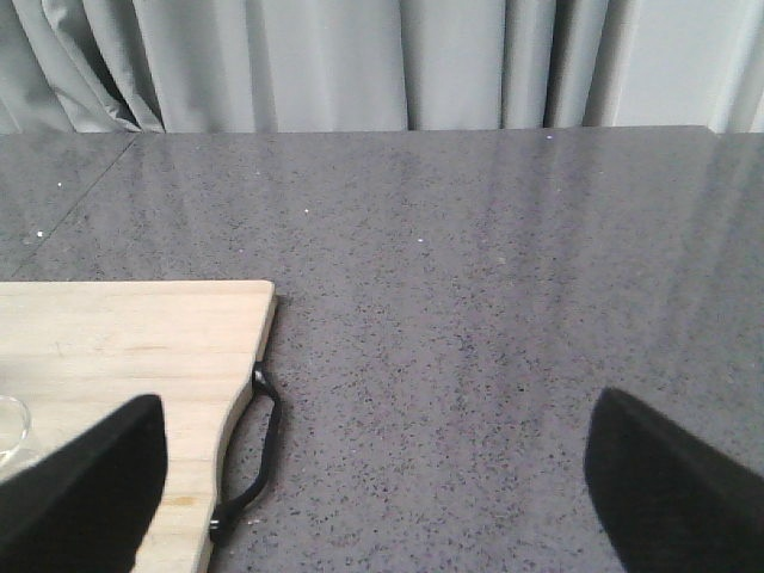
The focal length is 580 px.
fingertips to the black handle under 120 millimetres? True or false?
false

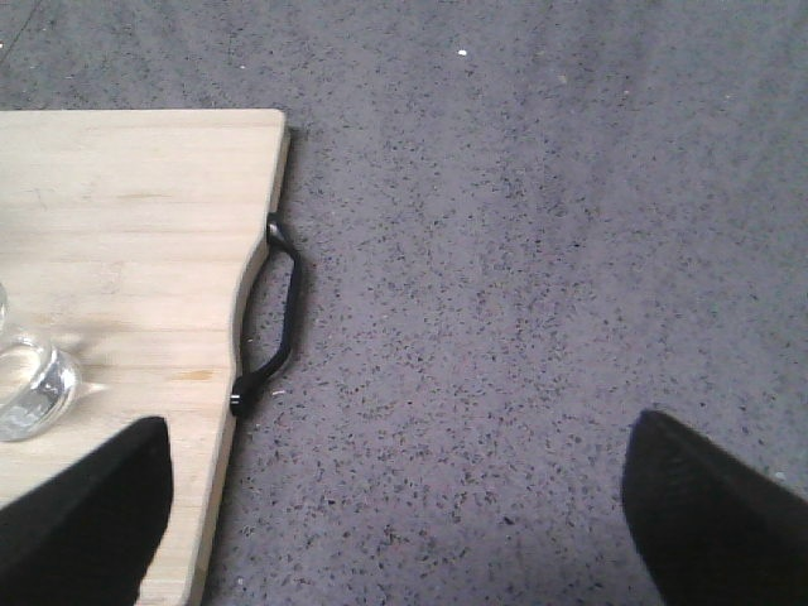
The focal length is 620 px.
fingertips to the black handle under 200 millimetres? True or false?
true

